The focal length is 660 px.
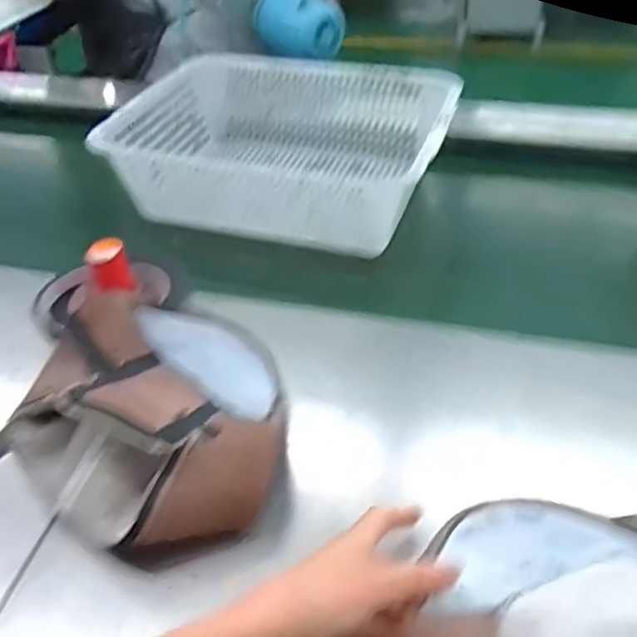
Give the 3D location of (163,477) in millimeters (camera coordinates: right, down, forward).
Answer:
(-105, 107, 444)

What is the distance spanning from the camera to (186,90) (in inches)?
37.13

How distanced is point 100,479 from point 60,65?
1.791 meters

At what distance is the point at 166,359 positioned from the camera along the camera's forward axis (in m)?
0.530

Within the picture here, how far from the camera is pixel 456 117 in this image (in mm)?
886

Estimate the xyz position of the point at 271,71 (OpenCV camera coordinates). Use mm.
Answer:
(-69, -360, 962)

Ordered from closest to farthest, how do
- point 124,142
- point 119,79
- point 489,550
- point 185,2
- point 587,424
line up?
1. point 489,550
2. point 587,424
3. point 124,142
4. point 185,2
5. point 119,79

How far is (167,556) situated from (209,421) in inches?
3.79

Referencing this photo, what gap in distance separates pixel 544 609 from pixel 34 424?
0.369 m

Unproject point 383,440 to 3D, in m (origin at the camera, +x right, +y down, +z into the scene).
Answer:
(0.052, 0.098, 0.529)

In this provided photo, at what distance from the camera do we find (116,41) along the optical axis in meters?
1.558

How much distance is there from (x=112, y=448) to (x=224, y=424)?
0.081m

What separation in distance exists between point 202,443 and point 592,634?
0.878ft

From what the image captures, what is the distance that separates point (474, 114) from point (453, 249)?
18.4cm

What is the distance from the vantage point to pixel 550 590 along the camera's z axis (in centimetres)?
33.4

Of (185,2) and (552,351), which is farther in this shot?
(185,2)

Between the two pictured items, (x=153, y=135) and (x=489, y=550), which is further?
(x=153, y=135)

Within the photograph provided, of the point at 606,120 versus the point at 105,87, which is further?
the point at 105,87

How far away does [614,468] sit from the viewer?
49.9 cm

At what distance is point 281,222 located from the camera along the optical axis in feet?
2.623

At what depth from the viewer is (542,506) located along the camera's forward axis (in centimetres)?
44.3

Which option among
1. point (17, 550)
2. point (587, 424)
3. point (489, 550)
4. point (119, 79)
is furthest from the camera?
point (119, 79)

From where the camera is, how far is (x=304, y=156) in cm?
92.0
